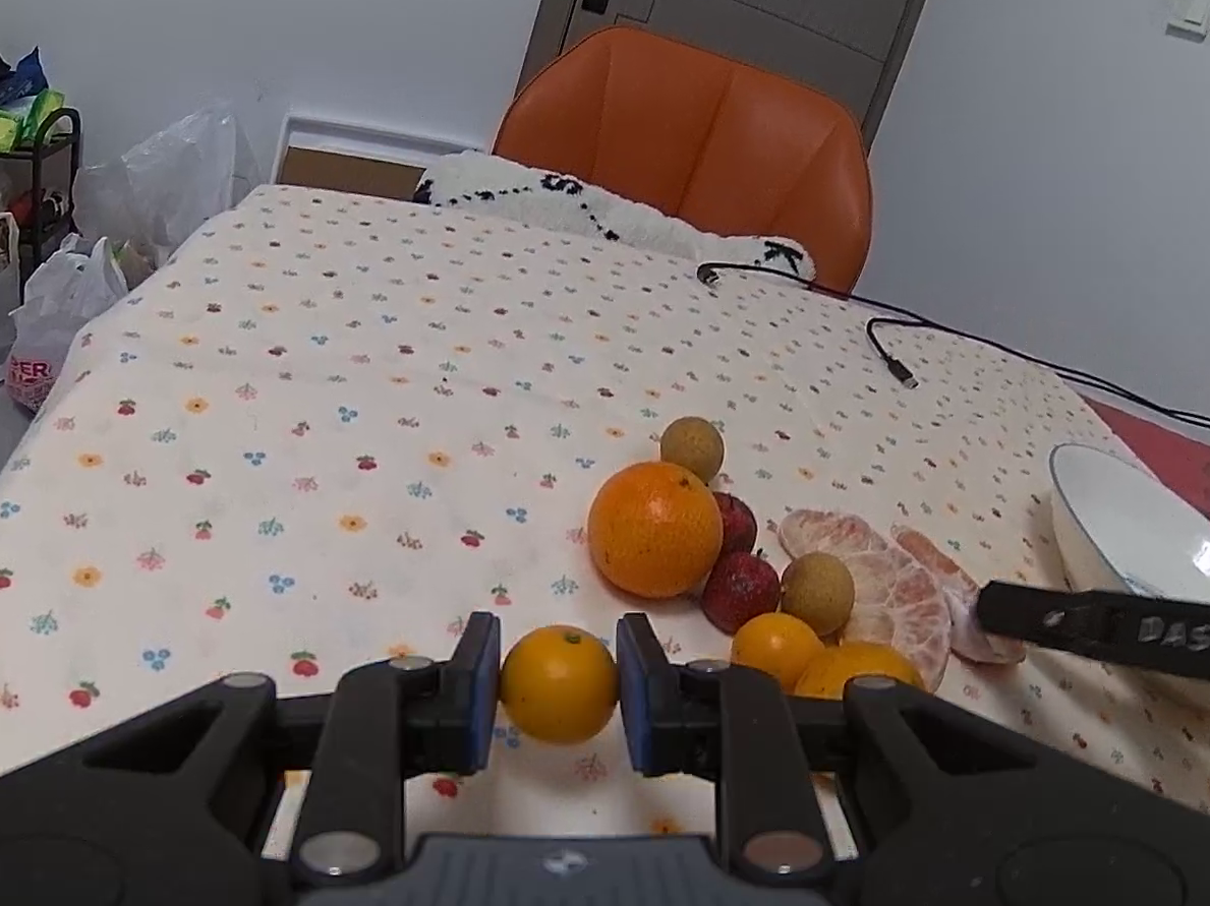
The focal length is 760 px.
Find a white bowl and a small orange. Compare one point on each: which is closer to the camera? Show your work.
White bowl: pixel (1127, 533), depth ≈ 35.5 cm
Small orange: pixel (651, 519), depth ≈ 21.7 cm
Comparison: 21.7 < 35.5
Closer to the camera: small orange
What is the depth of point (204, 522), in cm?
20.4
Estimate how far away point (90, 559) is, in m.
0.177
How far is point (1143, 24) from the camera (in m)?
0.870
